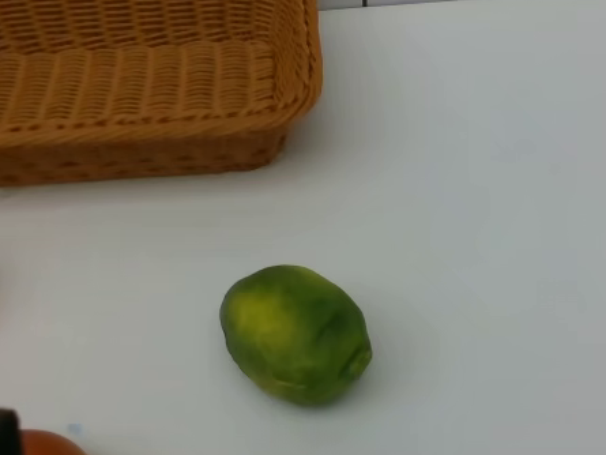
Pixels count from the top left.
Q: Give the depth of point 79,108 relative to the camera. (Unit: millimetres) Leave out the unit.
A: 592
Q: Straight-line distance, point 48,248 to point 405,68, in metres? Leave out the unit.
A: 0.284
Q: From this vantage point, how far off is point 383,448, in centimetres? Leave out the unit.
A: 40.0
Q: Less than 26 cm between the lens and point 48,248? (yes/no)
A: no
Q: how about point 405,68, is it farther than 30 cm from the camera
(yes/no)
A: yes
